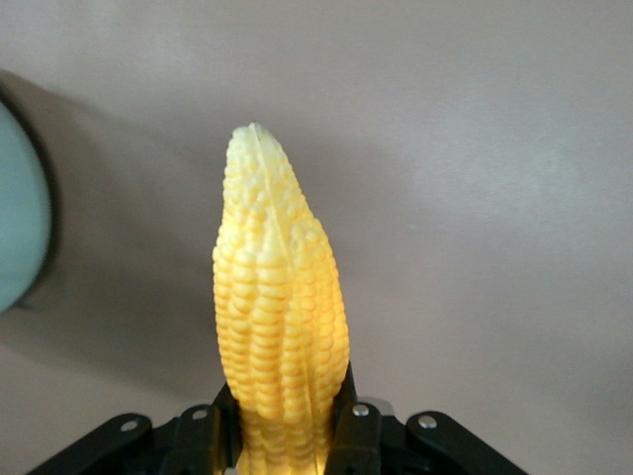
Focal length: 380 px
Would you say the spot at [62, 40] or the corn is farther from the camera?
Looks like the spot at [62, 40].
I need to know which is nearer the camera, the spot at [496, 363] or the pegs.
No pegs in view, so I can't say.
